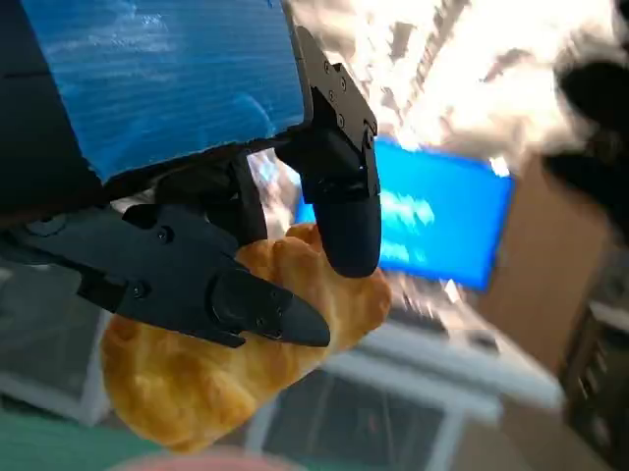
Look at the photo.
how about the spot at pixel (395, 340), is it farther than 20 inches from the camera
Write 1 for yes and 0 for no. 1
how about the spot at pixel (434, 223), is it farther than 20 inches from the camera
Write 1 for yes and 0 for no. 1
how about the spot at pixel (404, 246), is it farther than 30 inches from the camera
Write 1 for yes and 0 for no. 1
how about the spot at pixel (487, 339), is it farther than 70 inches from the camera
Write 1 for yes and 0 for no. 0
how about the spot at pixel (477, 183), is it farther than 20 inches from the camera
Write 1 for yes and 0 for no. 1
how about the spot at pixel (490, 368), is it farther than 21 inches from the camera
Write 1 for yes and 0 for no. 1
